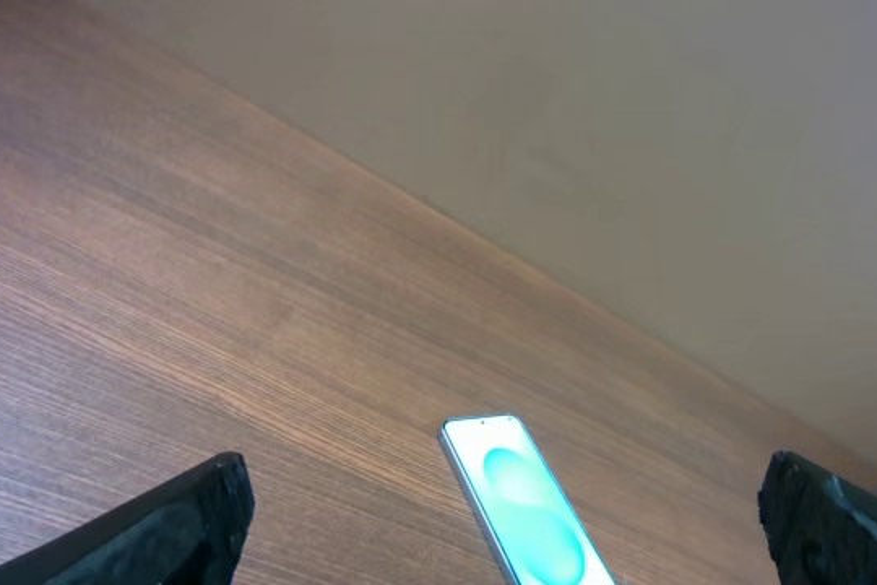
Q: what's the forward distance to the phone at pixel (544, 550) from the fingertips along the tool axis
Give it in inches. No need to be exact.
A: ~6 in
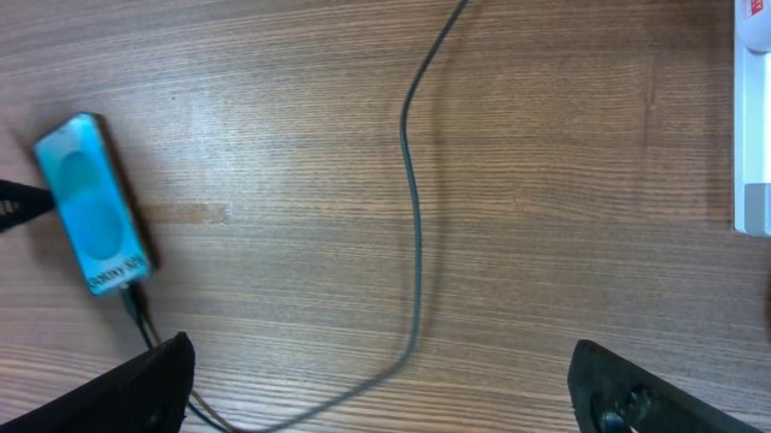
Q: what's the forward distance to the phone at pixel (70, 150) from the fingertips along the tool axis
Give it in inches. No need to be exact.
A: ~10 in
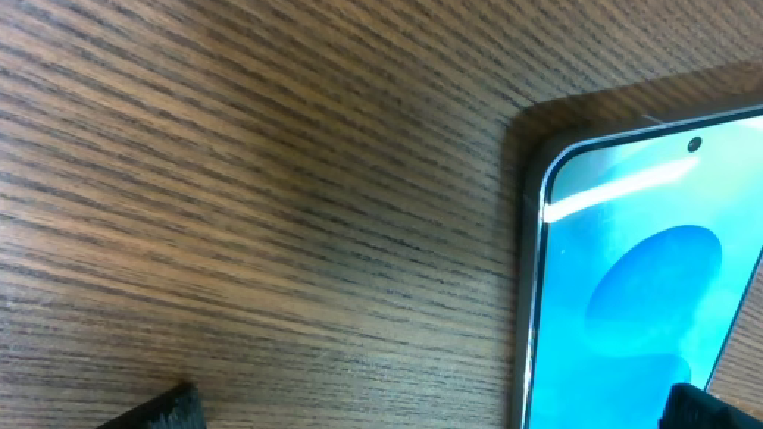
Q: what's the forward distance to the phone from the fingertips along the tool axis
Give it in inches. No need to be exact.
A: ~1 in
